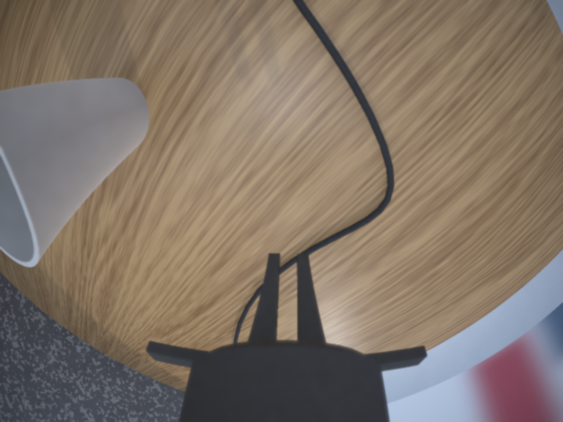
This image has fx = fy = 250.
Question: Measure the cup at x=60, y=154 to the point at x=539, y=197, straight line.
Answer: approximately 13.8 inches

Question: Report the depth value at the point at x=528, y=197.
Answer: approximately 6.1 inches

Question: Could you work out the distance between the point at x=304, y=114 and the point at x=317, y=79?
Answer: approximately 0.9 inches

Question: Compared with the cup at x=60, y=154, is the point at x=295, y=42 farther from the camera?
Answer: yes

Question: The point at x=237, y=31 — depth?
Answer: approximately 4.5 inches

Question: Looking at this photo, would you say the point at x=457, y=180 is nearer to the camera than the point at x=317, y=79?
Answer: no

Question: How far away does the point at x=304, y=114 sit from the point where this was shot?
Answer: approximately 5.6 inches

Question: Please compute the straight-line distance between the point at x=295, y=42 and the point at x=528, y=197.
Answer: approximately 9.6 inches

